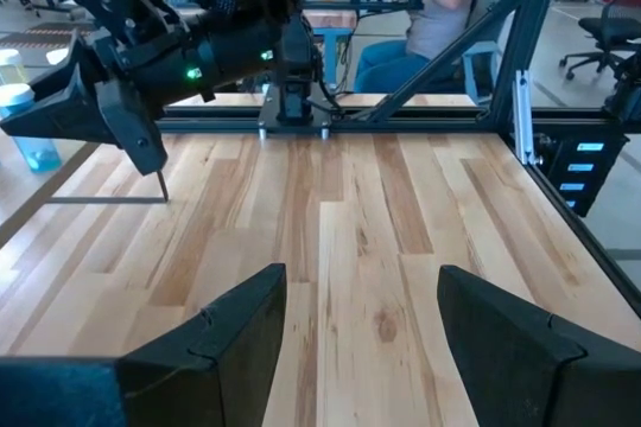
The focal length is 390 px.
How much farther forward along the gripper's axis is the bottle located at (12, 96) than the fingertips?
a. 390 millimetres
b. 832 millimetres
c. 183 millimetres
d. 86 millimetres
c
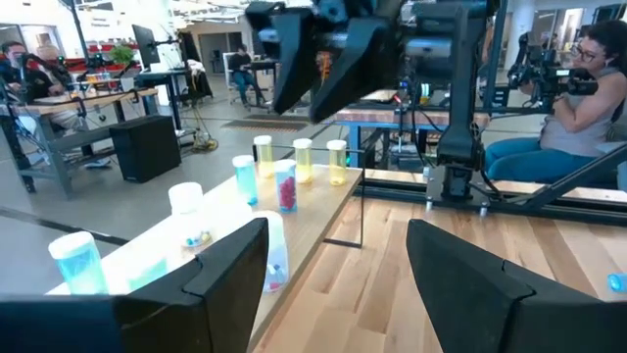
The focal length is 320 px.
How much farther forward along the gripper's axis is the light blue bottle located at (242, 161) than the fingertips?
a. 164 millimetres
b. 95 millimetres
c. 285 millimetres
c
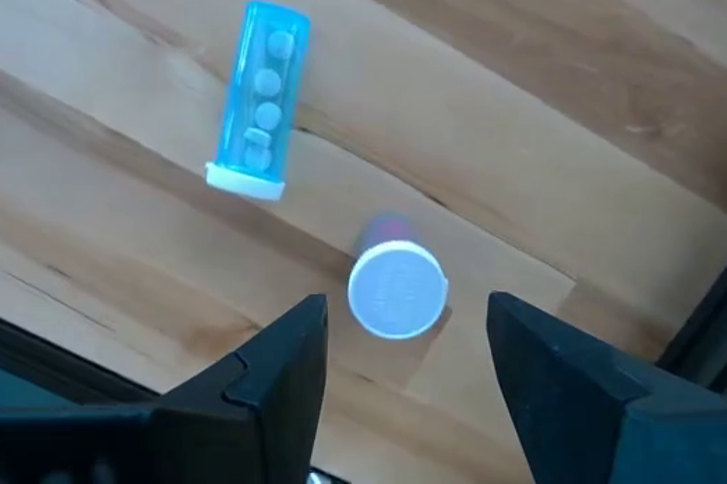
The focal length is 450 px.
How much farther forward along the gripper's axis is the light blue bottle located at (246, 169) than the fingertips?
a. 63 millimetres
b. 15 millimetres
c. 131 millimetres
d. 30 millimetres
a
